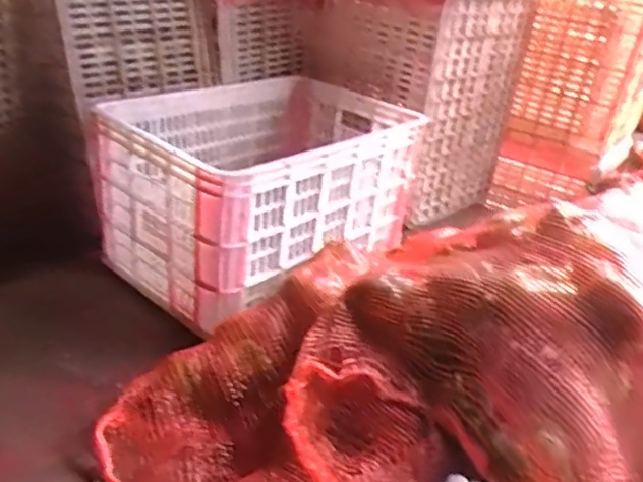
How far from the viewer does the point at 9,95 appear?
1026mm

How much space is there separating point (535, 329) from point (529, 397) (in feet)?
0.241

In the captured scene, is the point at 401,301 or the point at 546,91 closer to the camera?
the point at 401,301

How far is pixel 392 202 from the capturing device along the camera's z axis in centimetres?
113.6

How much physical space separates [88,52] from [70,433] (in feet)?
2.119

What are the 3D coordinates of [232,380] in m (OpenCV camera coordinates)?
(-0.116, 0.182, 0.783)

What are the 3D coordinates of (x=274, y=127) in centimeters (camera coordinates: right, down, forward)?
(-9.9, -23.6, 125.5)

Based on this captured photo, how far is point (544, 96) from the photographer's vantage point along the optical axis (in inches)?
56.47

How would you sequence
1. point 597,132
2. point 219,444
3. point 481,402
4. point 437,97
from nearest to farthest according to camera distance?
point 481,402, point 219,444, point 437,97, point 597,132

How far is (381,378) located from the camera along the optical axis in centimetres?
69.1

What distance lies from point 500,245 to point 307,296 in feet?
0.888

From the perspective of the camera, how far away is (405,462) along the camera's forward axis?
65.4 cm

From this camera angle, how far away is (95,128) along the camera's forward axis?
3.258 feet

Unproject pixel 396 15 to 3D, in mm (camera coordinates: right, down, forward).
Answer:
(159, -478, 1278)

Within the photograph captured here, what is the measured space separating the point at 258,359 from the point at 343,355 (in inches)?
5.46

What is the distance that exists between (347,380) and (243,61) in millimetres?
745

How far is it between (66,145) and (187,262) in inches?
14.36

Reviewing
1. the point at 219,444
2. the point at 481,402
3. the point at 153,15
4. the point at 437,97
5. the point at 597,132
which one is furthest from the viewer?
the point at 597,132

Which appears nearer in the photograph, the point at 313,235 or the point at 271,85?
the point at 313,235

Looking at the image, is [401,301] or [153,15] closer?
[401,301]

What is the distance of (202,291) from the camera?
0.909m

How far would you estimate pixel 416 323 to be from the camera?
0.728 metres

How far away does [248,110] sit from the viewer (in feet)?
3.944
